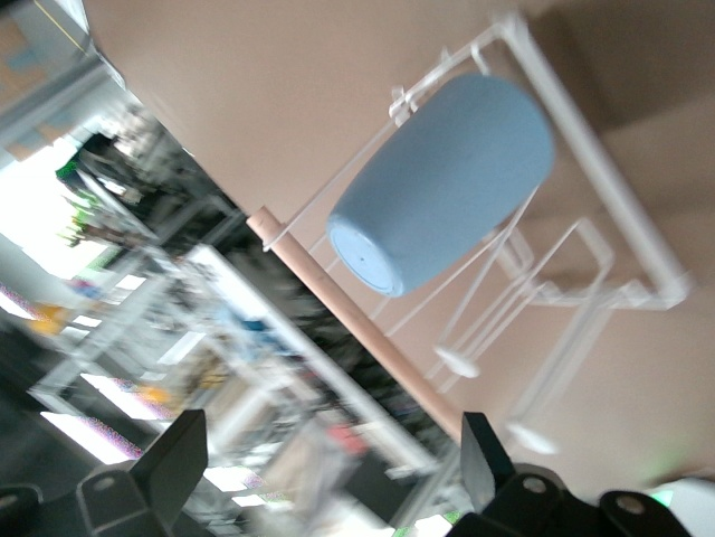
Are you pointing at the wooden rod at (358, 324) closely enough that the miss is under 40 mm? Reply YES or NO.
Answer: YES
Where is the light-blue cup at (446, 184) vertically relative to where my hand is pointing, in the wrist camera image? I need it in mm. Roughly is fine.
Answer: 99 up
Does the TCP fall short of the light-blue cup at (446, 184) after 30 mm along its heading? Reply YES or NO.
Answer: YES
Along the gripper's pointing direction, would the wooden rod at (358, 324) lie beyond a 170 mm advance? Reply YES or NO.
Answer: NO
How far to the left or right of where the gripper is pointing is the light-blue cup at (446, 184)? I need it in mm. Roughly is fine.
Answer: 49 to the right
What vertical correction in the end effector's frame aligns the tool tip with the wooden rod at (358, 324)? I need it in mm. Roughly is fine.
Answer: 23 up
